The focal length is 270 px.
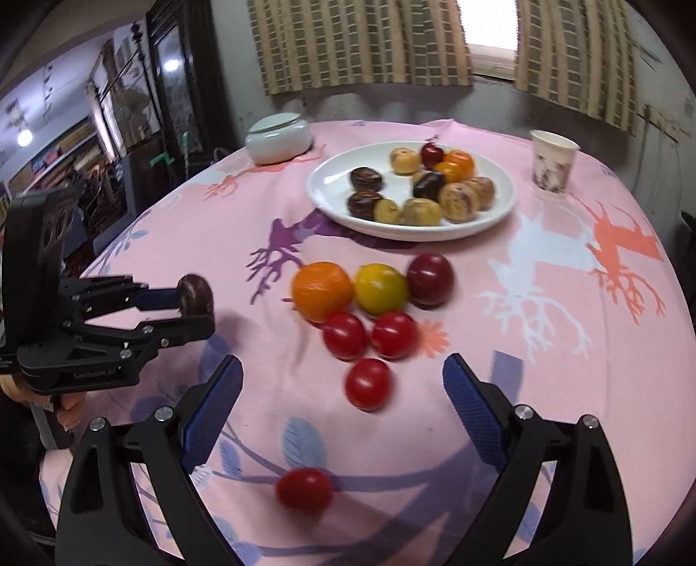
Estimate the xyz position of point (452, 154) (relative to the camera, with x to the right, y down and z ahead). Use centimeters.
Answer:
(14.6, -17.6, 31.1)

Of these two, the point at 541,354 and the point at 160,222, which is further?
the point at 160,222

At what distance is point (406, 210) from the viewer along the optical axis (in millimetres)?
237

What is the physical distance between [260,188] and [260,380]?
31.9cm

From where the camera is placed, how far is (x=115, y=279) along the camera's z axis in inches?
6.42

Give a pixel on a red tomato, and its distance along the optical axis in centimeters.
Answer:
(369, 384), 14.2 centimeters

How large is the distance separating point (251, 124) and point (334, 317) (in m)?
1.54

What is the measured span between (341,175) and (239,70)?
4.423 ft

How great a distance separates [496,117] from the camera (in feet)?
2.36

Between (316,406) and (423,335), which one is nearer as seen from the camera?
(316,406)

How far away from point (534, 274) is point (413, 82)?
33.52 inches

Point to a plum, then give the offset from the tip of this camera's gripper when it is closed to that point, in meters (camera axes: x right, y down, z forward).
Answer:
(429, 279), offset (0.059, -0.040, 0.054)

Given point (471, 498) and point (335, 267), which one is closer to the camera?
point (471, 498)

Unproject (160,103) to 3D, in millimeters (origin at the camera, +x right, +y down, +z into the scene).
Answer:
(-1229, -1204, 1148)

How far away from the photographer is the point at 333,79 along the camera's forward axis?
883 mm

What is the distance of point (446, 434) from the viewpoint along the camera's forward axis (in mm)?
132

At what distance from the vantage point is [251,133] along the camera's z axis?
1.485ft

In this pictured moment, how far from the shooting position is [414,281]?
0.19 m

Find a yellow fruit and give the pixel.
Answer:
[381,288]

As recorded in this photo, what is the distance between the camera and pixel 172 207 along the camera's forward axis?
1.369ft
